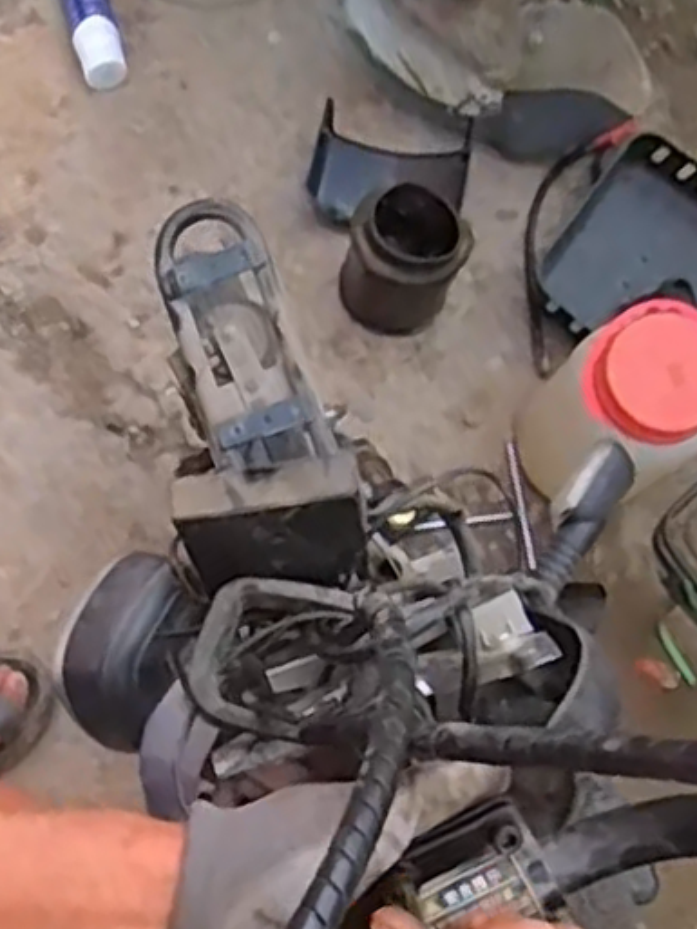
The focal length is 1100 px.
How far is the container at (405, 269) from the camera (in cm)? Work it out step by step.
Edge pixels: (405, 183), (405, 336)
Real size ≈ 18.3 cm
Size in the image = 336 − 183 = 153 px
Distance = focal length × real size ÷ size in the image = 1100 × 18.3 ÷ 153 = 131.6 cm
